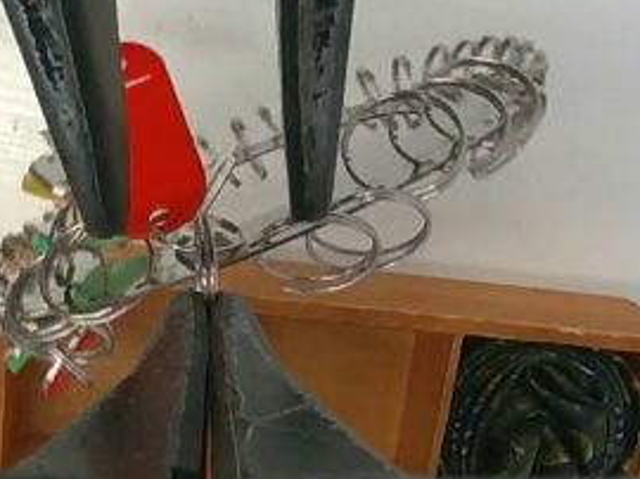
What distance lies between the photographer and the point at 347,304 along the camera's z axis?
0.343 meters

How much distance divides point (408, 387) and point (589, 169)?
11.7 cm

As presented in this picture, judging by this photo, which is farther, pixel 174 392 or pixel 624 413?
pixel 624 413

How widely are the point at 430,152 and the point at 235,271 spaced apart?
93mm

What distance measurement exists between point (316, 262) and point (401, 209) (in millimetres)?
42

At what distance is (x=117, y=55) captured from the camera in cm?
13.0

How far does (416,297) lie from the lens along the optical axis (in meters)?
0.365

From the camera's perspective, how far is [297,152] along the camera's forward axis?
0.121m

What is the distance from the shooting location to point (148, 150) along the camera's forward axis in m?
0.172

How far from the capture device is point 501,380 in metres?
0.354

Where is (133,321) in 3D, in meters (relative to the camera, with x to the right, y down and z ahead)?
(-0.077, 0.033, 0.376)

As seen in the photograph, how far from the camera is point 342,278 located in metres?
0.369

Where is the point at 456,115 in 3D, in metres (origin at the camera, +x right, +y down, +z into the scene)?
(0.053, -0.050, 0.374)

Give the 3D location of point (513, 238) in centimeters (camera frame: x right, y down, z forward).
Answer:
(7.9, -0.1, 39.7)

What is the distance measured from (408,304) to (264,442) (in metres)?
0.271

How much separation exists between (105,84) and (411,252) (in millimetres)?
278

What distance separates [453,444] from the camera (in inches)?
14.35

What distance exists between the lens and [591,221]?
15.71 inches

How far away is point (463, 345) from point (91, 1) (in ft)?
0.904
